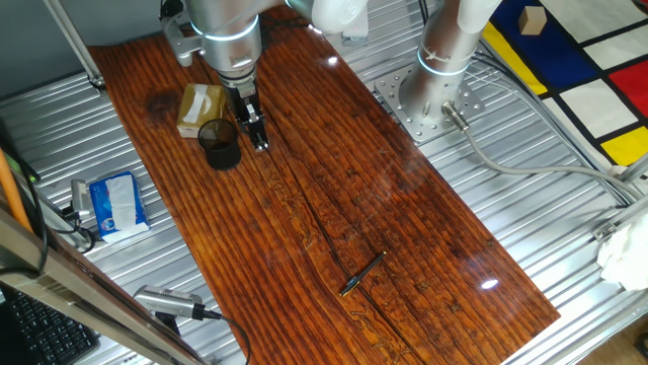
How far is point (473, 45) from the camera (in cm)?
101.1
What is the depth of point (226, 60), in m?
0.719
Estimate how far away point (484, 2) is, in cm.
88.8
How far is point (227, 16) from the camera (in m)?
0.644
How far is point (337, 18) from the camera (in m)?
0.632
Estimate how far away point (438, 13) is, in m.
0.976
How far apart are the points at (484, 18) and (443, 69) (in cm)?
15.0
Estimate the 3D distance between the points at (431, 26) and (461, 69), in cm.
13.0
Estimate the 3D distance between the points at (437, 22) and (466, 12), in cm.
9.0
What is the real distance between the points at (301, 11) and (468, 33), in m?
0.467
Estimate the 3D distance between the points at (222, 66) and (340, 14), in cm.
21.4
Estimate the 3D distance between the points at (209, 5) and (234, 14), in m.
0.037
